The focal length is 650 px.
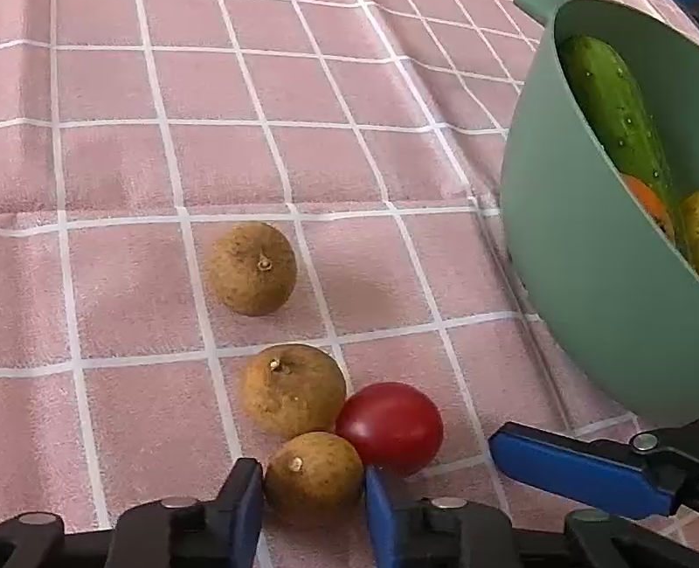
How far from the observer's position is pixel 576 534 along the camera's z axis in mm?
91

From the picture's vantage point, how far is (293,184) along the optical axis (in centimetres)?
22.7

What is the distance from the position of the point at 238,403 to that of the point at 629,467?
10.7 cm

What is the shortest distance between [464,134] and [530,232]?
0.297 ft

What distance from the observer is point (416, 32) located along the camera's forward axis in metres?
0.322

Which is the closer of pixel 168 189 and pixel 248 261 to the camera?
pixel 248 261

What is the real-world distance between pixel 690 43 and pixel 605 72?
3.36 inches

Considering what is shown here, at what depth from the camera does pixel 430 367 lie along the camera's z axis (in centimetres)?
20.6

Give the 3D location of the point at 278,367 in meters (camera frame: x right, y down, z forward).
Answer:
(-0.018, 0.021, 0.162)

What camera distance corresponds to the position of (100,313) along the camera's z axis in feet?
0.568

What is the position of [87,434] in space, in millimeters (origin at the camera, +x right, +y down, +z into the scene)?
(-66, 38, 153)

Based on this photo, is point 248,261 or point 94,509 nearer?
point 94,509

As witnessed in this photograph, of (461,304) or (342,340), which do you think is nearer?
(342,340)

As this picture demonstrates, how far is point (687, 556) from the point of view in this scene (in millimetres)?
80

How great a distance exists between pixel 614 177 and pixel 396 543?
11.3 centimetres

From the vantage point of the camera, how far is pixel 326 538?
16.3 cm

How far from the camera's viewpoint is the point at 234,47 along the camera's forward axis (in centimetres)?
26.0

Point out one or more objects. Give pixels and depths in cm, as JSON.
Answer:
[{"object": "green bowl", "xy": [595, 260], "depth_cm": 18.1}, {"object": "red tomato", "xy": [391, 426], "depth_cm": 16.6}]
